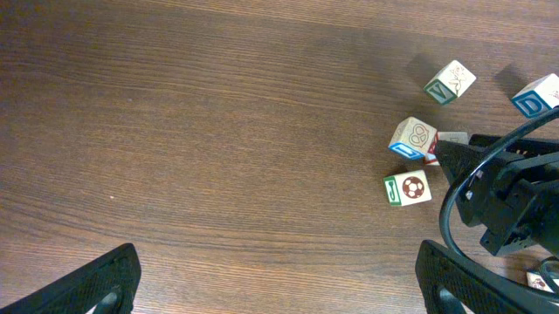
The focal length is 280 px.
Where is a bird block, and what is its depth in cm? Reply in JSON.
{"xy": [452, 79], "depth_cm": 29.3}
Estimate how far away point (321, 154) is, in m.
0.31
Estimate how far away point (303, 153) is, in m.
0.31
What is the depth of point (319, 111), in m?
0.32
